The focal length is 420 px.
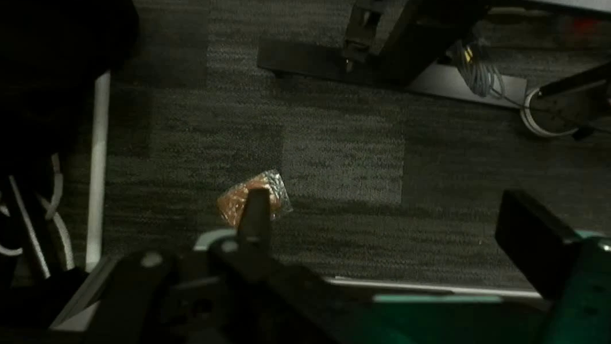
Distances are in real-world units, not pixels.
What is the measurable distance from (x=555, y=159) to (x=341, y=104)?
57.9cm

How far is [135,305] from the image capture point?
3.45 inches

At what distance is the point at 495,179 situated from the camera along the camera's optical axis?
1108 mm

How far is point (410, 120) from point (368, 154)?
0.143 m

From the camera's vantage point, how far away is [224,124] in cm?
114.7

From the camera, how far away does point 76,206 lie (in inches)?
45.48

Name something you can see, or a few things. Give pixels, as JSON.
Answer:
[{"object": "glossy orange packet", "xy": [232, 203]}]

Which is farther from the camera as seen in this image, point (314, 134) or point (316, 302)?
point (314, 134)

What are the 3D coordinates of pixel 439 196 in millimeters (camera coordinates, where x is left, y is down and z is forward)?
(-356, 66, 1113)

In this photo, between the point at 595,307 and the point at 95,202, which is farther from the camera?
the point at 95,202

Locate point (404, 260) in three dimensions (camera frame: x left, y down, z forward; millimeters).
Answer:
(-263, 235, 1111)

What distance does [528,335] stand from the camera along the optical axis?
0.272 feet

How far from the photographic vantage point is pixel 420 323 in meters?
0.084

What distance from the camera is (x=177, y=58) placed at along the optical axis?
1.159m

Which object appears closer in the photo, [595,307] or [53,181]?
[595,307]

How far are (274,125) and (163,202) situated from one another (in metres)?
0.368

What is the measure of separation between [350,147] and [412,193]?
20.7 cm

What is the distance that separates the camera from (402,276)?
3.638 ft
